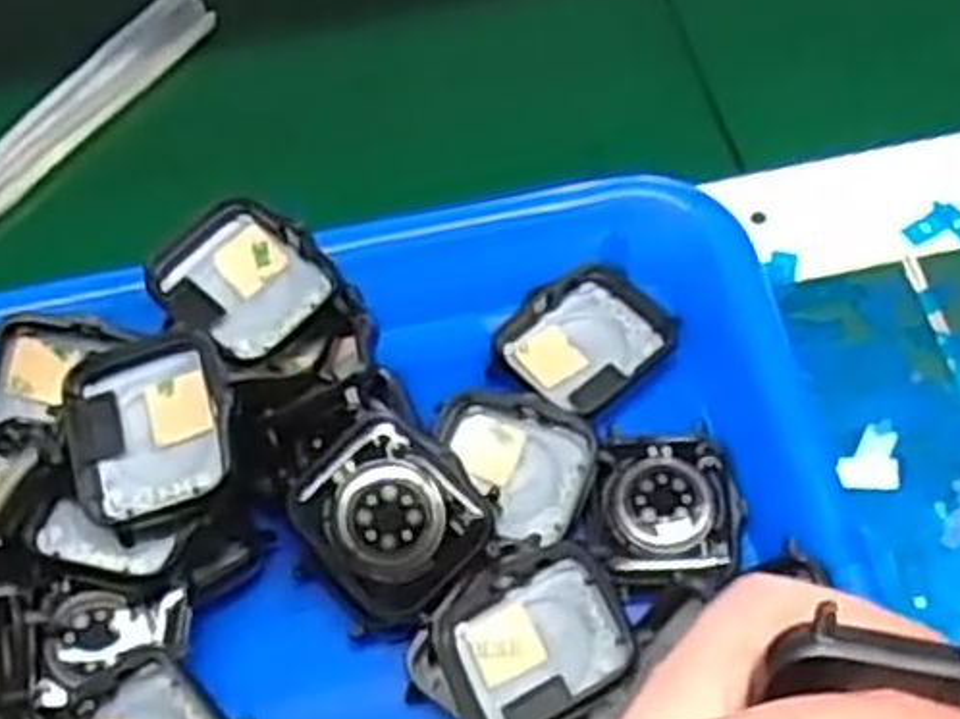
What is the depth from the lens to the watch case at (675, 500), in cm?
32.3
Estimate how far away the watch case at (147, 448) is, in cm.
30.5
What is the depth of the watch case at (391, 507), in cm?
30.4
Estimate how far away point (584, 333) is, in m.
0.346
